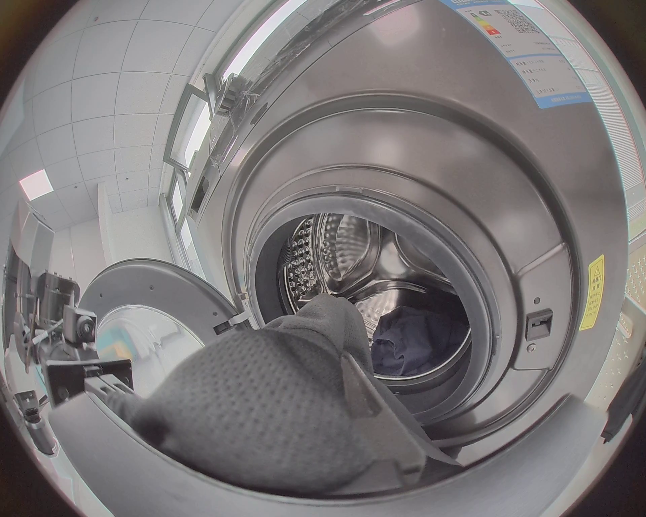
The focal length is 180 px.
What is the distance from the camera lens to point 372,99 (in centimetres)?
9.1

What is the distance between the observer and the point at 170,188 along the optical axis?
2.736 m

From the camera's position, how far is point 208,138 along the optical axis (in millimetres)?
217

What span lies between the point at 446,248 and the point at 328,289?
48.8cm

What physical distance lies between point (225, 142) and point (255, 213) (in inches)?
4.18

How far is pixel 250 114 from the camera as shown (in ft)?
0.488

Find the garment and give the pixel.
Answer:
(268, 404)

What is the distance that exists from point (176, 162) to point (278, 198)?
3.226m

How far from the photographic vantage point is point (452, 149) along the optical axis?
3.14 inches

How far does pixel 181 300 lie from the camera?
0.810 ft

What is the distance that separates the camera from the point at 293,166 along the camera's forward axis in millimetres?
156

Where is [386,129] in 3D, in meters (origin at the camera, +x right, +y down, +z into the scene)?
(0.043, -0.087, 0.098)

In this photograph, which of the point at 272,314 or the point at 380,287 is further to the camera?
the point at 380,287

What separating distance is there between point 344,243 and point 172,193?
4113 millimetres

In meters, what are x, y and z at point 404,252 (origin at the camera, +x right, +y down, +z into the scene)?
(0.186, -0.012, 0.378)

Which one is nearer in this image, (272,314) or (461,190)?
(461,190)

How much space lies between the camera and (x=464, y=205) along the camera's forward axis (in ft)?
0.291

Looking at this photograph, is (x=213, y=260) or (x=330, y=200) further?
(x=213, y=260)
